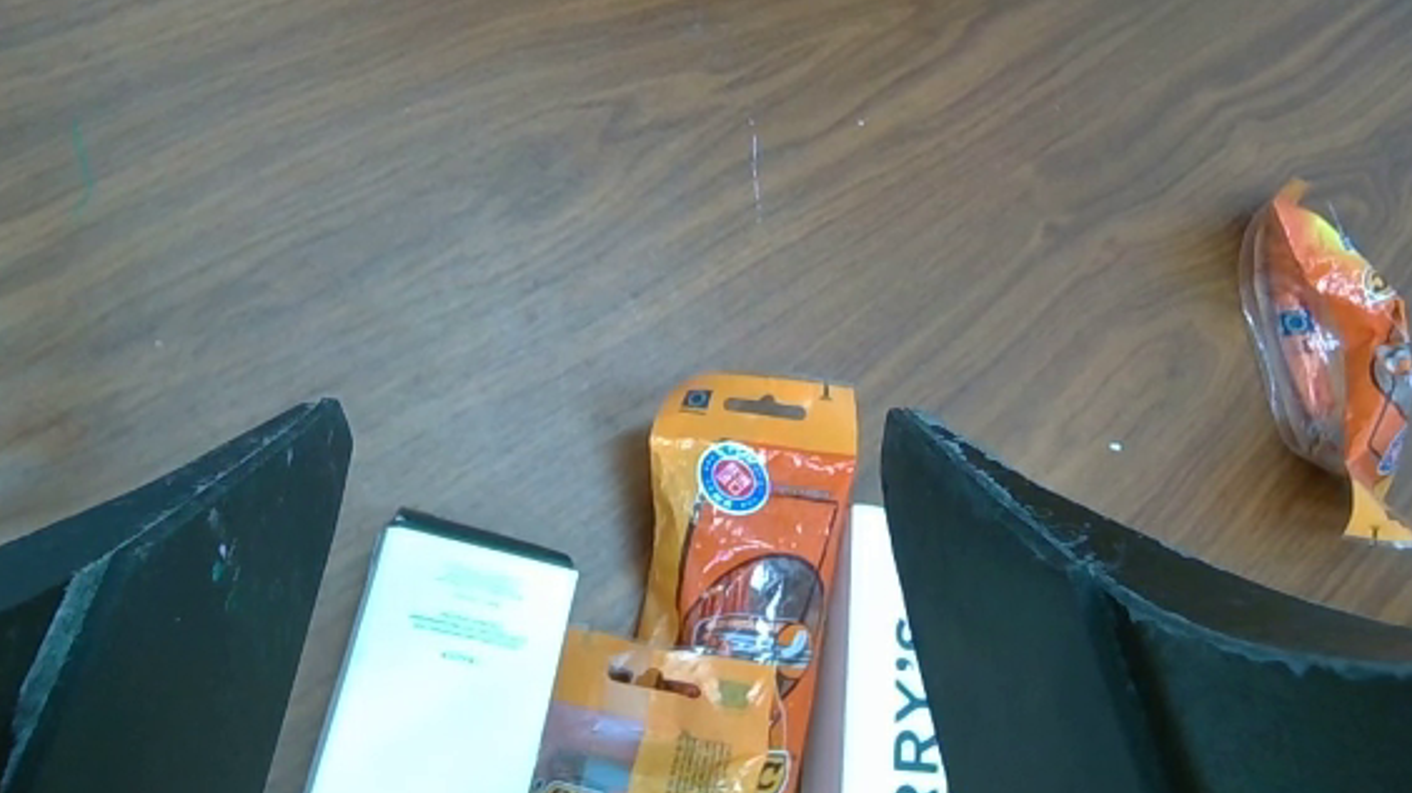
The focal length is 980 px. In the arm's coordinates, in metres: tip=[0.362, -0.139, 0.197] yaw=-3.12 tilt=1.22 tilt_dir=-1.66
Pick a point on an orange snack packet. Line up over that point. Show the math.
Orange snack packet: pixel (1330, 333)
Going straight down, the gripper lands at: (472, 529)
Error right in the image ≈ 0.385 m
Error up in the image ≈ 0.102 m
Image right, in the arm's axes = (cos(yaw), sin(yaw)) = (cos(-3.12), sin(-3.12)) = (-1.000, -0.022)
Image up, in the arm's axes = (-sin(yaw), cos(yaw)) = (0.022, -1.000)
Move = error right · image right + error up · image up = 0.385 · (-1.000, -0.022) + 0.102 · (0.022, -1.000) = (-0.383, -0.110) m
New position = tip + move = (0.362, -0.139) + (-0.383, -0.110) = (-0.021, -0.249) m
Length of the move = √((-0.383)² + (-0.110)²) = 0.398 m
Lined up already (within 0.02 m)? 0.398 ≥ 0.02, so no
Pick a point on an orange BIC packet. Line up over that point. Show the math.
Orange BIC packet: pixel (752, 449)
Going straight down, the gripper lands at: (472, 529)
Error right in the image ≈ 0.091 m
Error up in the image ≈ 0.030 m
Image right, in the arm's axes = (cos(yaw), sin(yaw)) = (cos(-3.12), sin(-3.12)) = (-1.000, -0.022)
Image up, in the arm's axes = (-sin(yaw), cos(yaw)) = (0.022, -1.000)
Move = error right · image right + error up · image up = 0.091 · (-1.000, -0.022) + 0.030 · (0.022, -1.000) = (-0.090, -0.032) m
New position = tip + move = (0.362, -0.139) + (-0.090, -0.032) = (0.272, -0.171) m
Length of the move = √((-0.090)² + (-0.032)²) = 0.096 m
Lined up already (within 0.02 m)? 0.096 ≥ 0.02, so no
